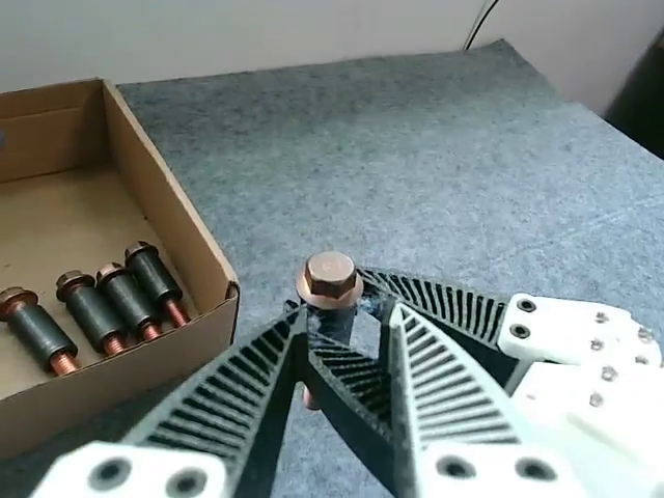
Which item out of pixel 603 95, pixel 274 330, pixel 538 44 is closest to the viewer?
pixel 274 330

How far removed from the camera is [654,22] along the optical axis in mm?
914

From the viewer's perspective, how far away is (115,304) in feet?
0.861

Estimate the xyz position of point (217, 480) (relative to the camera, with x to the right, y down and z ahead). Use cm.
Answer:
(-1.6, 3.5, 7.0)

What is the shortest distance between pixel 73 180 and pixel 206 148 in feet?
0.310

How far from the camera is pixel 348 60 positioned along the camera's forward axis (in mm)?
519

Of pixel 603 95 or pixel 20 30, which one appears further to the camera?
pixel 603 95

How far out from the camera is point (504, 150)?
459 mm

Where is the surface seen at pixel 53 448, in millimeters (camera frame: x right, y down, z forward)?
(-122, 92, 212)

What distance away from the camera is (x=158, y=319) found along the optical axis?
26.2cm

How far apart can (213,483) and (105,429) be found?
0.182m

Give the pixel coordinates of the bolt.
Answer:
(329, 281)

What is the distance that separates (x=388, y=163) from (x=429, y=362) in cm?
32.0

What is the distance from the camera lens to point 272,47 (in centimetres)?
49.7

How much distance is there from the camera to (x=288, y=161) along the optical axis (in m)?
0.364

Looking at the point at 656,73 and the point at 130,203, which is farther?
the point at 656,73

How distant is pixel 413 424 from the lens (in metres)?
0.083
